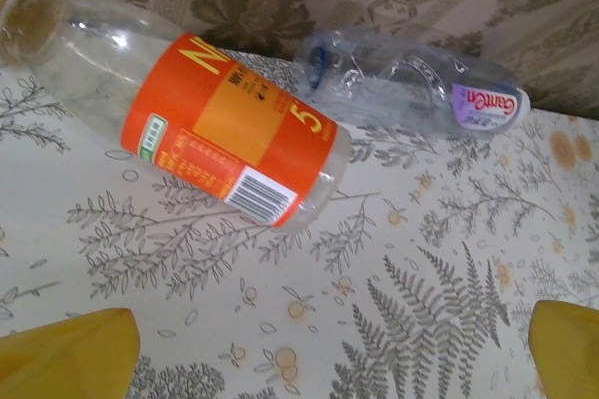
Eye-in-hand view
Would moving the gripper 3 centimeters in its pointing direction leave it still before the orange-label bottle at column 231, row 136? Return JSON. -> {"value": true}
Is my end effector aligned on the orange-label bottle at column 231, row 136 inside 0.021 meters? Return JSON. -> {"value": false}
